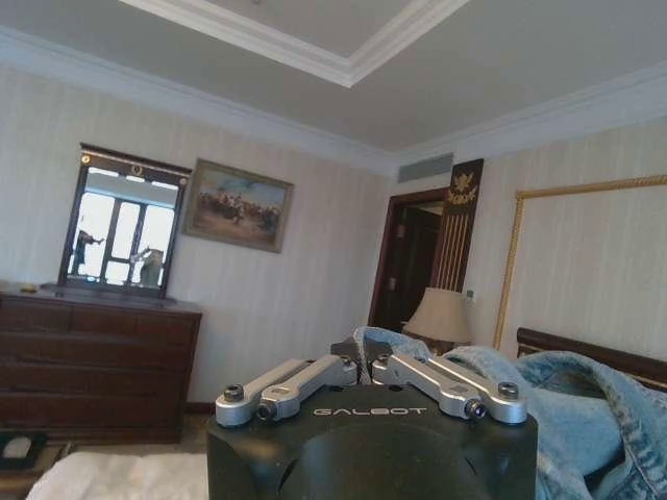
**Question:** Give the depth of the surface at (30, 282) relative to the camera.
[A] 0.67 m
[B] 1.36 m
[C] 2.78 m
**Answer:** [C]

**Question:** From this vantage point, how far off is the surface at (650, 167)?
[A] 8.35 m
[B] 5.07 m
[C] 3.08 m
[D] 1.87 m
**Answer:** [D]

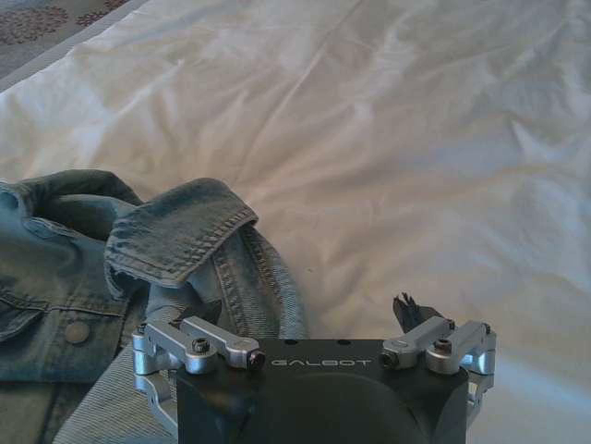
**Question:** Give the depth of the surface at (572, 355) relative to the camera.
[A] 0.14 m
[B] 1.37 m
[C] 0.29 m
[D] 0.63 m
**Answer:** [C]

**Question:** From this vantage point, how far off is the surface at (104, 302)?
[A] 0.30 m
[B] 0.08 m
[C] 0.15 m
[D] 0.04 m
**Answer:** [A]

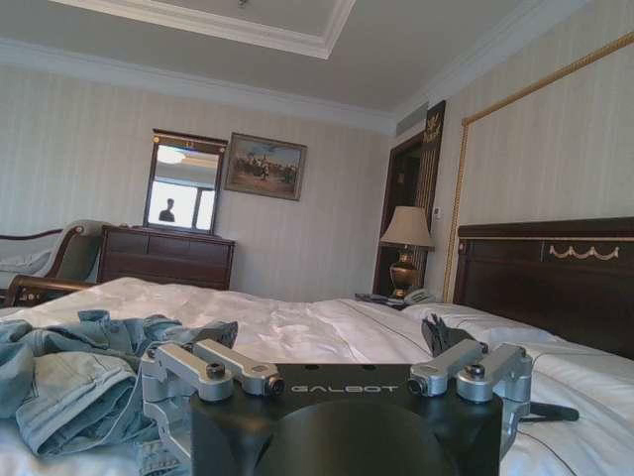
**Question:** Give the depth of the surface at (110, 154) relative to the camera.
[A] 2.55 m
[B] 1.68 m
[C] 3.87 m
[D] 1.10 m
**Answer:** [C]

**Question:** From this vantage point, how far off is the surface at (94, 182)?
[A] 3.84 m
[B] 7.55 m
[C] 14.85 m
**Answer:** [A]

